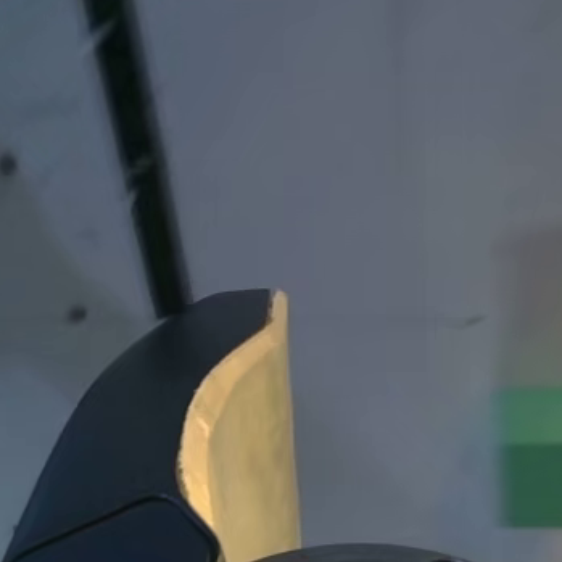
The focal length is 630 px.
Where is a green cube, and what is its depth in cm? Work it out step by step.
Pixel: (557, 432)
Opposite edges: (558, 388), (558, 527)
Size in pixels = 527 - 388 = 139 px
Physical size: about 5.6 cm
Depth = focal length * physical size / size in pixels = 630 * 5.6 / 139 = 25.4 cm
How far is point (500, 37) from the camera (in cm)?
20.3
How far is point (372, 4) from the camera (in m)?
0.208
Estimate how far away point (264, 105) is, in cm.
23.1
